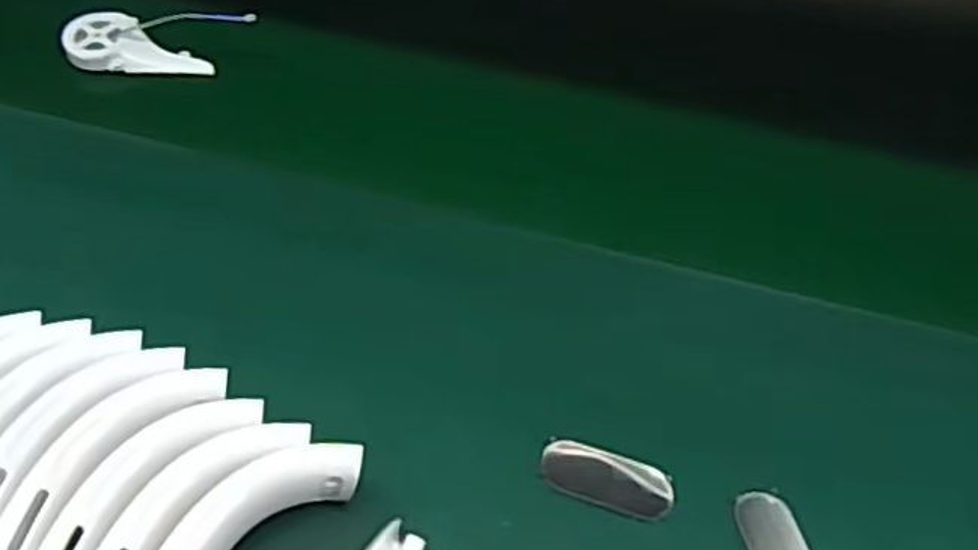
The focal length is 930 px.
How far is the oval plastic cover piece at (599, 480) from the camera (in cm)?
42.2
